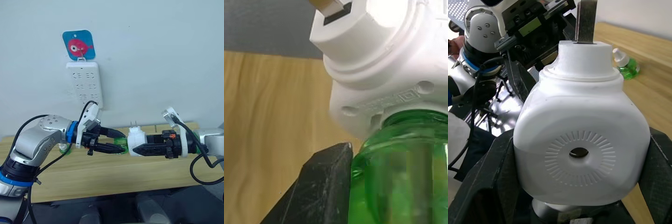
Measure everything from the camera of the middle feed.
Please compute the straight-line distance between the green liquid bottle located at (423,211) and pixel (424,30).
A) 21.9 cm
B) 10.2 cm
C) 2.2 cm
D) 4.8 cm

D

Please compute the straight-line distance between pixel (366,75) and pixel (372,105). (in centimeters)

0.9 cm.

Please compute the straight-line distance between pixel (442,28) and pixel (445,52). (in centimeters)

0.9 cm.

Please compute the straight-line distance between pixel (249,108) and pixel (358,54).
A) 64.5 cm
B) 27.2 cm
C) 17.6 cm
D) 41.9 cm

D

